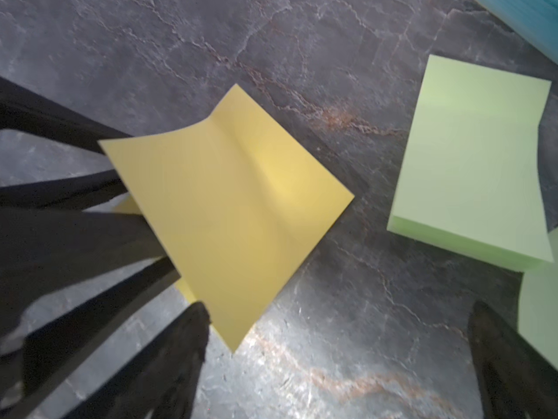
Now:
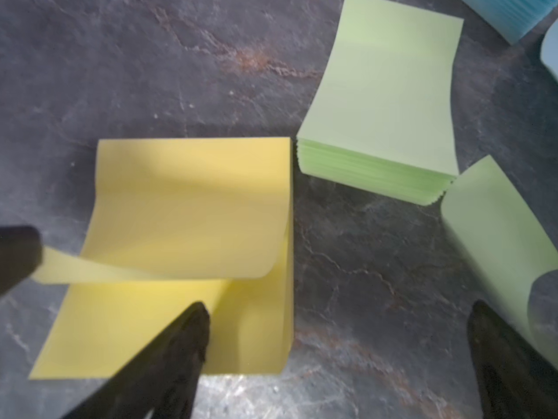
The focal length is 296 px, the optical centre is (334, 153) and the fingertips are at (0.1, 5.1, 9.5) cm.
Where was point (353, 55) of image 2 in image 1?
[437, 121]
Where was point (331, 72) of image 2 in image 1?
[415, 141]
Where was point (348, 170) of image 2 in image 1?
[434, 237]
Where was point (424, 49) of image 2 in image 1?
[508, 114]
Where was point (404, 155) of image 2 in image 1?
[495, 237]
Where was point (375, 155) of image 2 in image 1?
[466, 235]
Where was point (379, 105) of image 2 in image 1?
[466, 176]
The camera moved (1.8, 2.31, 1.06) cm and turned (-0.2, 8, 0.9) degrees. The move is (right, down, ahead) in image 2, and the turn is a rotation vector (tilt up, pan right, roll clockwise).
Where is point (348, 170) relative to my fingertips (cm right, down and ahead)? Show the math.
Match in image 1: (434, 237)
Lens distortion: small
Corrected for the turn = (434, 237) rotated by (0.2, -8, -0.9) degrees = (391, 232)
Parallax in y = 232 - 170 = 62 px
Pixels from centre = 232 - 153 = 79 px
Depth = (focal length * move down - pixels from centre * move ahead) / parallax = (296 * 2.31 - 79 * 1.06) / 62 = (683.76 - 83.74) / 62 = 600.02 / 62 = 9.7 cm
Right of the camera = (x - centre x) * depth / focal length = (348 - 334) * 9.7 / 296 = 0.5 cm
Down from the camera = (y - centre y) * depth / focal length = (170 - 153) * 9.7 / 296 = 0.6 cm
From the fingertips = (right, down, depth) - fingertips = (0.5, 0.6, 9.7) - (0.1, 5.1, 9.5) = (0.4, -4.5, 0.2) cm
Between the fingers? no
